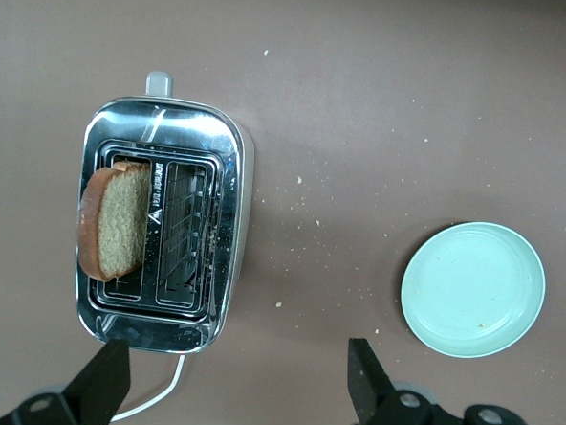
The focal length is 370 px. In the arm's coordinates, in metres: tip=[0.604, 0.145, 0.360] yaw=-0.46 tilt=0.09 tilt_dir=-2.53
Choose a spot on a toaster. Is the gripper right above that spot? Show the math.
Toaster: at (167, 306)
Going straight down, the gripper lands at: (267, 206)
Offset right in the image ≈ -0.091 m
Offset up in the image ≈ -0.066 m
Image right, in the arm's axes = (cos(yaw), sin(yaw)) = (cos(-0.46), sin(-0.46)) = (0.896, -0.444)
Image up, in the arm's axes = (-sin(yaw), cos(yaw)) = (0.444, 0.896)
Move = offset right × image right + offset up × image up = -0.091 × (0.896, -0.444) + (-0.066) × (0.444, 0.896) = (-0.111, -0.019) m
Goal = tip + move = (0.604, 0.145) + (-0.111, -0.019) = (0.493, 0.126) m
Distance to move = √((-0.111)² + (-0.019)²) = 0.113 m
Lined up (within 0.02 m)? 0.113 ≥ 0.02, so no
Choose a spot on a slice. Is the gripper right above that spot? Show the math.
Slice: at (112, 221)
Going straight down, the gripper lands at: (267, 206)
Offset right in the image ≈ -0.126 m
Offset up in the image ≈ 0.024 m (measured parallel to the ground, though from here the point appears below the landing spot)
Image right, in the arm's axes = (cos(yaw), sin(yaw)) = (cos(-0.46), sin(-0.46)) = (0.896, -0.444)
Image up, in the arm's axes = (-sin(yaw), cos(yaw)) = (0.444, 0.896)
Move = offset right × image right + offset up × image up = -0.126 × (0.896, -0.444) + 0.024 × (0.444, 0.896) = (-0.102, 0.077) m
Goal = tip + move = (0.604, 0.145) + (-0.102, 0.077) = (0.502, 0.222) m
Distance to move = √((-0.102)² + 0.077²) = 0.128 m
Lined up (within 0.02 m)? 0.128 ≥ 0.02, so no
